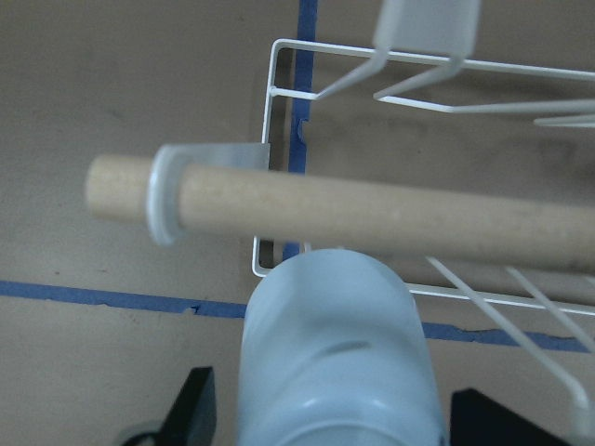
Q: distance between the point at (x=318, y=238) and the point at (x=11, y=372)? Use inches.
11.8 inches
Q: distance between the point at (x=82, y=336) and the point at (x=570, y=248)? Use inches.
11.2 inches
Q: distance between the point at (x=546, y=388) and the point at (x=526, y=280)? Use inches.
2.9 inches
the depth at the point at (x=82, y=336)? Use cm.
27.9 centimetres from the camera.
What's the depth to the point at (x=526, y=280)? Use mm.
Close to 256 millimetres.
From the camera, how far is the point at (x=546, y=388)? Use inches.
Somewhere near 10.5 inches.
